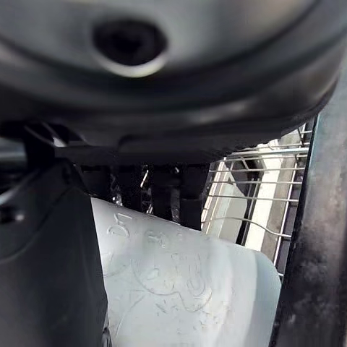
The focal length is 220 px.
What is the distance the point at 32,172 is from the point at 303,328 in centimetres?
11.3

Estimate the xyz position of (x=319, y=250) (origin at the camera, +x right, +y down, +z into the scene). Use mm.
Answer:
(69, 37, 108)

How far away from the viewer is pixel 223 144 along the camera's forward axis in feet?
0.232

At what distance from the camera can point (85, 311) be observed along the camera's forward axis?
61 mm

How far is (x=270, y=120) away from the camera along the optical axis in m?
0.062

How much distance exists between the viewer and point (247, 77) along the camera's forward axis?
51mm

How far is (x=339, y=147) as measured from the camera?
134mm

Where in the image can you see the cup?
(190,290)

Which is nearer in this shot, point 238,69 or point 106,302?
point 238,69

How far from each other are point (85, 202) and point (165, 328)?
63 mm

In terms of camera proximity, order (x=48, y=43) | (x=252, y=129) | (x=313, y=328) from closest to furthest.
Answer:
(x=48, y=43) → (x=252, y=129) → (x=313, y=328)

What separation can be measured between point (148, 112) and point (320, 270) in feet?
0.346

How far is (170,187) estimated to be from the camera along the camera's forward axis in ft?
0.425

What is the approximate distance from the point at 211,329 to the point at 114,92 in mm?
97

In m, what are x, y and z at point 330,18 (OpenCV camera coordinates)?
(0.030, -0.030, 0.046)

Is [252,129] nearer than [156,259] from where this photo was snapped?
Yes

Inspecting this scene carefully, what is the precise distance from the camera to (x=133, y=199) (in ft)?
0.437

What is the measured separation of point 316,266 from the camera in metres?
0.104
